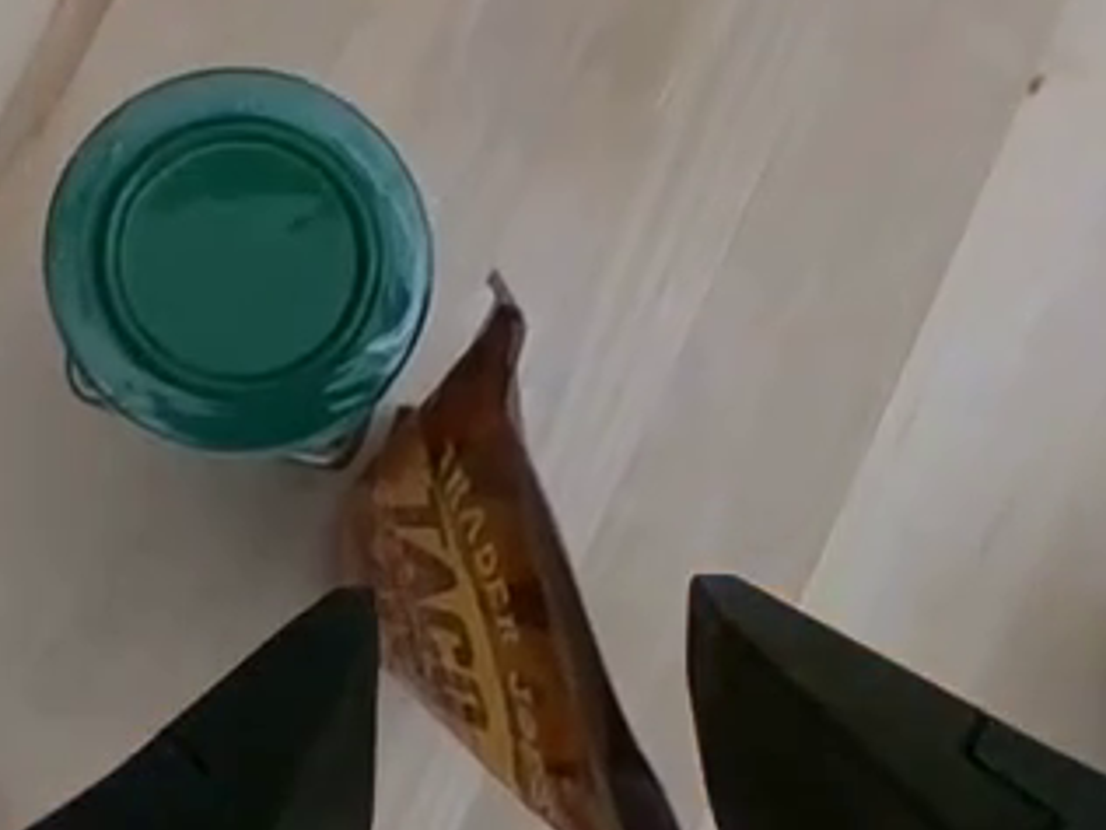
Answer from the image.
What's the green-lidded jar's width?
Approximately 4.4 centimeters.
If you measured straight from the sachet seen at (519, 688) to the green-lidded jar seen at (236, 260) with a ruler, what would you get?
I get 6.1 centimeters.
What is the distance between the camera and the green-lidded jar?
I'd estimate 12.9 centimeters.
